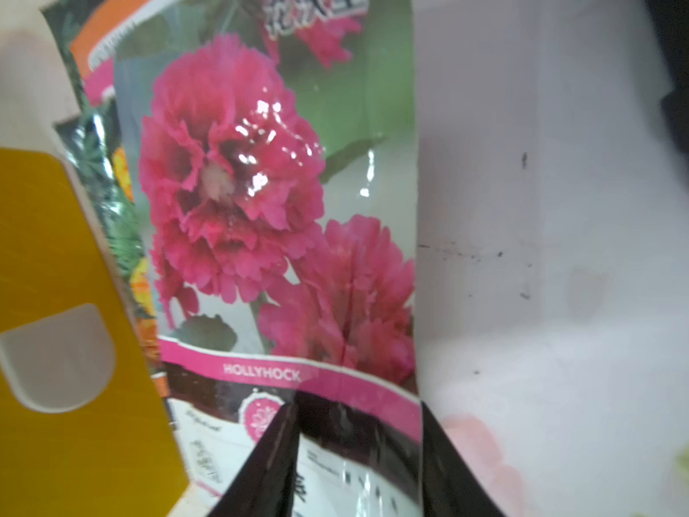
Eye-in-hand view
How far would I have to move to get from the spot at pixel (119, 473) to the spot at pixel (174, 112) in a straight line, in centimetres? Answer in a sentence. The estimated distance from the spot at pixel (174, 112) to the spot at pixel (119, 473) is 15.2 cm.
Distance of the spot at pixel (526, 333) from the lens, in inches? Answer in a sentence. Looking through the camera, the spot at pixel (526, 333) is about 4.2 in away.
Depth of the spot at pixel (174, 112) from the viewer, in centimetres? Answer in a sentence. The spot at pixel (174, 112) lies at roughly 8.6 cm from the camera.
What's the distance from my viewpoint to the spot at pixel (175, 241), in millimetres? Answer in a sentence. The range from the camera to the spot at pixel (175, 241) is 99 mm.
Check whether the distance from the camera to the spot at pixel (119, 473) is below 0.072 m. No.
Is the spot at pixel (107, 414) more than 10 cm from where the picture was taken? Yes.
